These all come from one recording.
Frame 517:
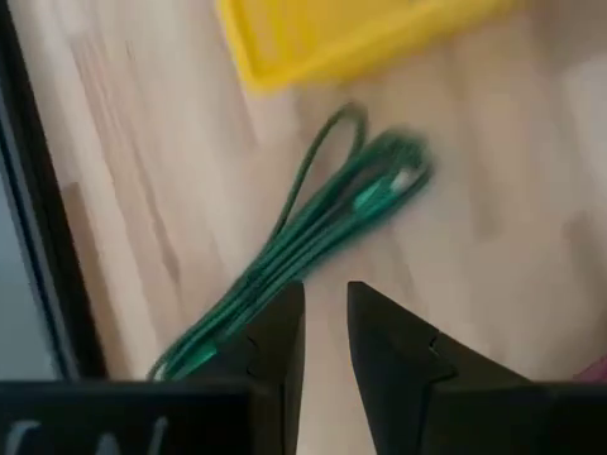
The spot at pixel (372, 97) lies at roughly 175 mm from the camera.
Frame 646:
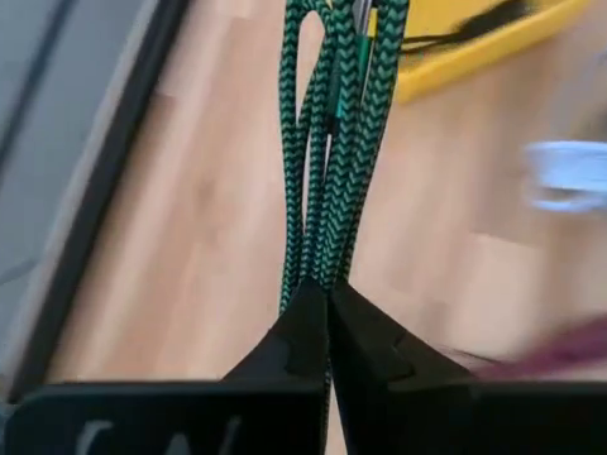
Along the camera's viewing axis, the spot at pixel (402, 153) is 286 mm out.
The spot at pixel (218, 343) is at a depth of 275 mm.
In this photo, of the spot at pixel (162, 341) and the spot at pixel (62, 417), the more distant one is the spot at pixel (162, 341).
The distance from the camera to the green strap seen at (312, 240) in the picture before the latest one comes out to 181 mm.
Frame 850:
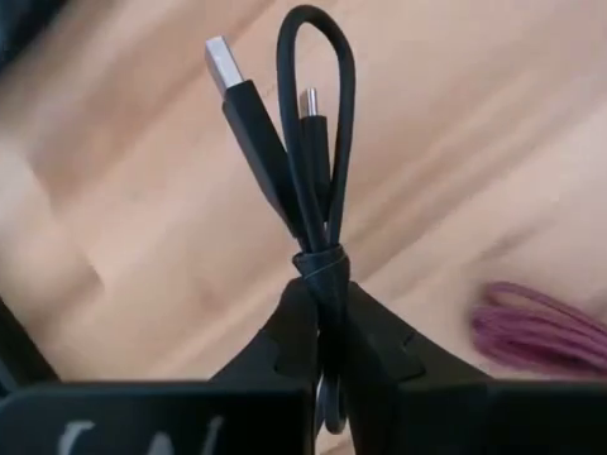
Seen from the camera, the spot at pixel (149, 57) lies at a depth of 182 mm.
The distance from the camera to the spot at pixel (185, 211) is 185 mm.
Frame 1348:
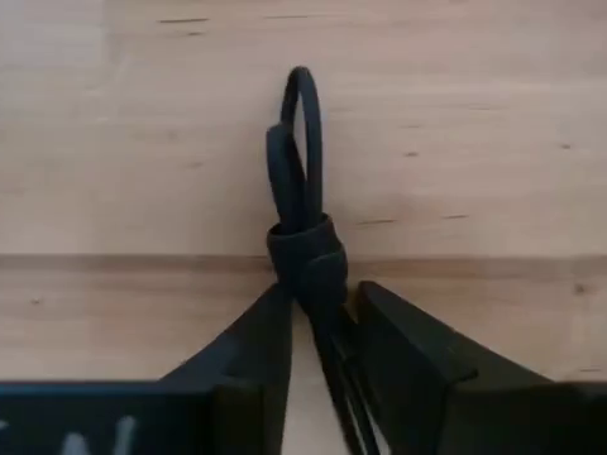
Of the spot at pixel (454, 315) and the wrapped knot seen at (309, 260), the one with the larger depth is the spot at pixel (454, 315).
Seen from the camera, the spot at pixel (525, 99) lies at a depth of 111 mm.
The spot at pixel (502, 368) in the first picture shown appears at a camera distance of 63 mm.
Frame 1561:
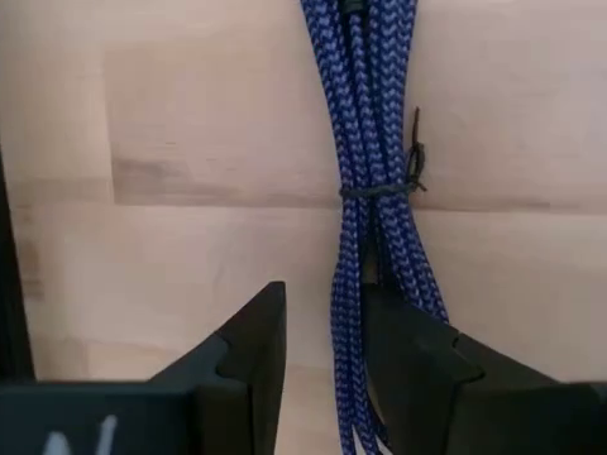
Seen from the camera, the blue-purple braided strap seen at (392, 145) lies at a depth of 94 mm.
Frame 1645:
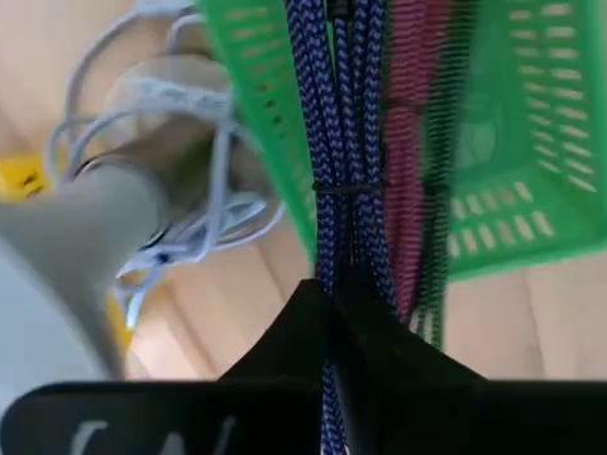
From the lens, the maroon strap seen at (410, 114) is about 134 mm away.
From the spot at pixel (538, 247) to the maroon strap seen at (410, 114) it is 74 mm.
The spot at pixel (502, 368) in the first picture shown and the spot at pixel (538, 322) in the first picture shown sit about 110 mm from each other.
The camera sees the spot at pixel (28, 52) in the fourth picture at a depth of 97 mm.
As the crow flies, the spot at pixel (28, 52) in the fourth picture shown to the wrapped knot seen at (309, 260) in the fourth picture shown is 85 mm.
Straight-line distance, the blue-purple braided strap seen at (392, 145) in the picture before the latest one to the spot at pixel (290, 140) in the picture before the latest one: 26 mm.
